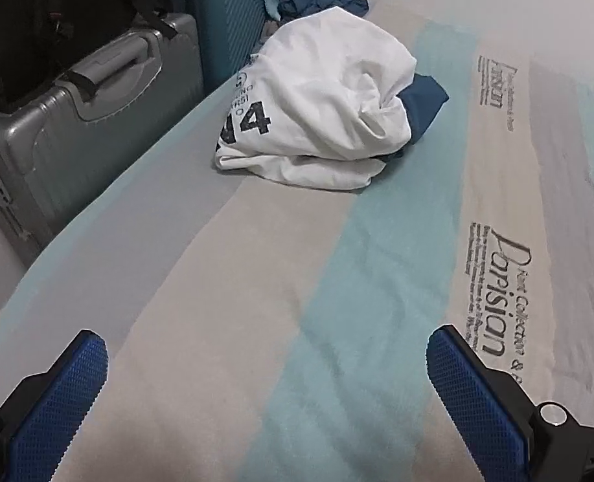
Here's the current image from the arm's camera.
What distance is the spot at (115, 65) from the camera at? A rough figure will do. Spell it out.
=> Five hundred fifty-four millimetres
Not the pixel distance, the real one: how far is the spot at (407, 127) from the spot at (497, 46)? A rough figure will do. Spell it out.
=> Seven hundred forty-three millimetres
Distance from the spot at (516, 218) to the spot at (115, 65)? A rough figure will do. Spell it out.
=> Six hundred ninety-three millimetres
